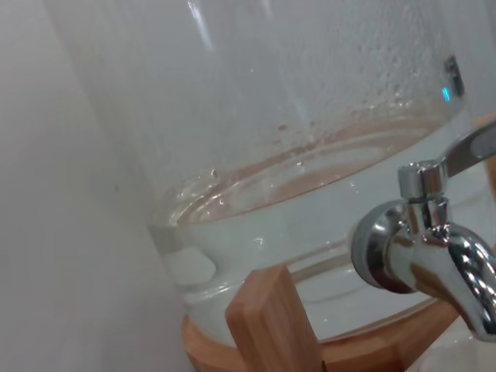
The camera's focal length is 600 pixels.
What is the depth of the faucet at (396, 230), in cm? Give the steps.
Physical span ≈ 3.9 cm
Opposite edges: (354, 230), (471, 230)
Apparent span = 471 - 354 = 117 px
Depth = focal length × physical span / apparent span = 600 × 3.9 / 117 = 20.0 cm
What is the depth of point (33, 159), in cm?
38.9
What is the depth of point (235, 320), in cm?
20.0
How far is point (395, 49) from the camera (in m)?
0.22
